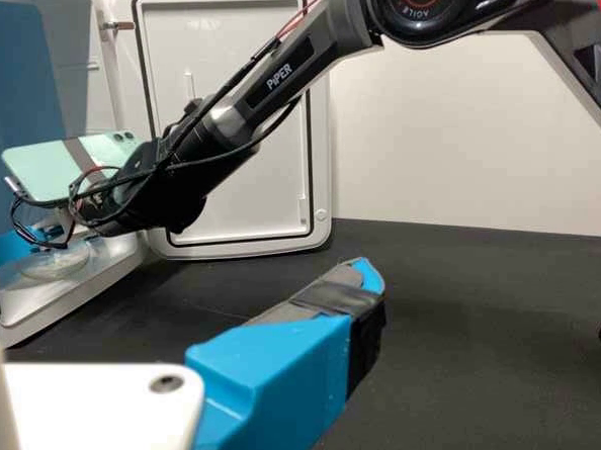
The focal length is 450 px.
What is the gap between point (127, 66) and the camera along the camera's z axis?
558mm

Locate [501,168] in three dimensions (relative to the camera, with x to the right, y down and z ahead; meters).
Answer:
(0.307, -0.087, 0.704)

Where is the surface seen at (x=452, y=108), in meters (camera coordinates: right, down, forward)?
(0.230, -0.176, 0.692)

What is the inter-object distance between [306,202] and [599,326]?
1.198ft

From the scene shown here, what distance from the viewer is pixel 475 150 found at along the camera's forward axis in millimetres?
705

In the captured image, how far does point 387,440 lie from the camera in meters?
0.336

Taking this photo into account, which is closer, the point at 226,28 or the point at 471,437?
the point at 471,437

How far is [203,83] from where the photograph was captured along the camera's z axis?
1.885ft

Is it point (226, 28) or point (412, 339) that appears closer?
point (412, 339)

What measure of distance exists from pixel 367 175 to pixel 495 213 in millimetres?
210

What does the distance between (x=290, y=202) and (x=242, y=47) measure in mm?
212

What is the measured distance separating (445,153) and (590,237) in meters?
0.245

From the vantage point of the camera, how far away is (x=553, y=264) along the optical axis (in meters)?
0.607

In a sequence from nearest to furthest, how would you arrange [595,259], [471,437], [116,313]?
[471,437] → [116,313] → [595,259]

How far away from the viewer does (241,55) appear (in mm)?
568

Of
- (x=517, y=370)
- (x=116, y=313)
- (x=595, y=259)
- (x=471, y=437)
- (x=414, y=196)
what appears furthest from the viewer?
(x=414, y=196)

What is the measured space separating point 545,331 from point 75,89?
607mm

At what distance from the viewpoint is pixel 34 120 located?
606 millimetres

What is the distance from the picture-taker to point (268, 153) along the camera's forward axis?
613 millimetres

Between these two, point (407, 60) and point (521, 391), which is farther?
point (407, 60)

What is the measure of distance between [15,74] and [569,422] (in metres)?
0.708

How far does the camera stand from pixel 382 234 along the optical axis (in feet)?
2.399

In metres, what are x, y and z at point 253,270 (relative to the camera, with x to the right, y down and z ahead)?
(-0.065, 0.063, 0.617)
